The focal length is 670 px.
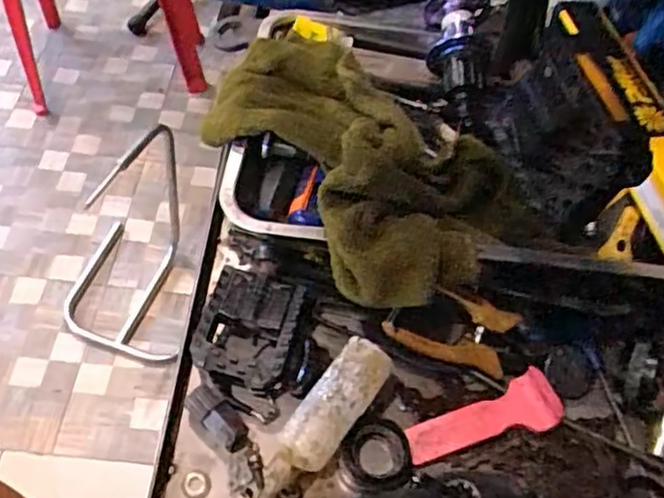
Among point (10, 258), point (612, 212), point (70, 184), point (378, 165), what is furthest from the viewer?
point (70, 184)

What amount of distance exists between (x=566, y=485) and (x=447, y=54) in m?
0.387

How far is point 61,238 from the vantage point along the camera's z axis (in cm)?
165.9

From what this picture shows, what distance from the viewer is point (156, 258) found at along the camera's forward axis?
1648 millimetres

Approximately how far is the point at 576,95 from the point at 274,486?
0.315m

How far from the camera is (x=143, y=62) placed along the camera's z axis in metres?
2.110

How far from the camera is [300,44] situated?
611 mm

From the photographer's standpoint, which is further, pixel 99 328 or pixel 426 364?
pixel 99 328

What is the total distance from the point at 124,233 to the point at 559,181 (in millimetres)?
1485

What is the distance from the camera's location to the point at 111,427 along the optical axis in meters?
1.393

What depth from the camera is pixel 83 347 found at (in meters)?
1.486

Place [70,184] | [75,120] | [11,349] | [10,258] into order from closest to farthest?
[11,349] < [10,258] < [70,184] < [75,120]

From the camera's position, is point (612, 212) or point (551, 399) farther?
point (612, 212)

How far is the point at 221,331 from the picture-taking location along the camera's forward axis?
0.555 metres

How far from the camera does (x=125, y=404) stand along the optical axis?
4.670 feet

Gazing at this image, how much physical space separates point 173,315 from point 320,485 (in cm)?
114.8

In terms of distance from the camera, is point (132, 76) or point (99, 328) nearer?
point (99, 328)

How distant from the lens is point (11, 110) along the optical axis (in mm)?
1896

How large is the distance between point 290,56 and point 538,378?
340mm

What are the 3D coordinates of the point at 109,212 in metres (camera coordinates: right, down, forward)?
(-0.581, -0.096, 1.744)

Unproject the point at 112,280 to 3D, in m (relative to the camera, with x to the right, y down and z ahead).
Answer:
(-0.535, 0.076, 1.625)

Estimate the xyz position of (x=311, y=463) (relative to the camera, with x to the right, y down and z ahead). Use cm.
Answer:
(-1.4, 14.8, 46.4)

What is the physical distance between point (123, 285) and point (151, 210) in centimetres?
26.1
